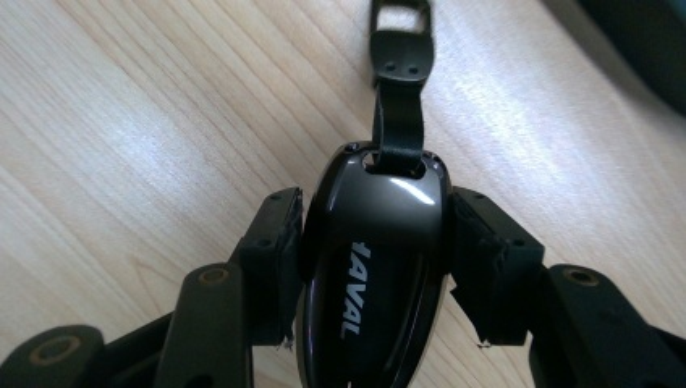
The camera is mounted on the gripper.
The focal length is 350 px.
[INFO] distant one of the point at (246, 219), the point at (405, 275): point at (246, 219)
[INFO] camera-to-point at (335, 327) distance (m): 0.09
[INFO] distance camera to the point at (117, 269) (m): 0.15
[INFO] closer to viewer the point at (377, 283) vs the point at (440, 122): point at (377, 283)
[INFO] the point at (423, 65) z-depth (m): 0.09
